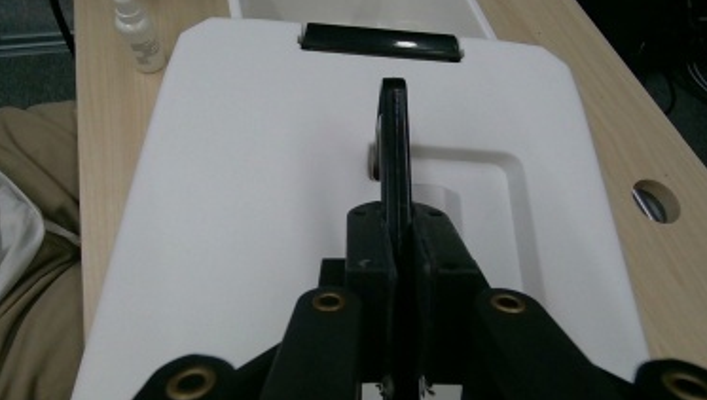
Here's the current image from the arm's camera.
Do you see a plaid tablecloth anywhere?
nope

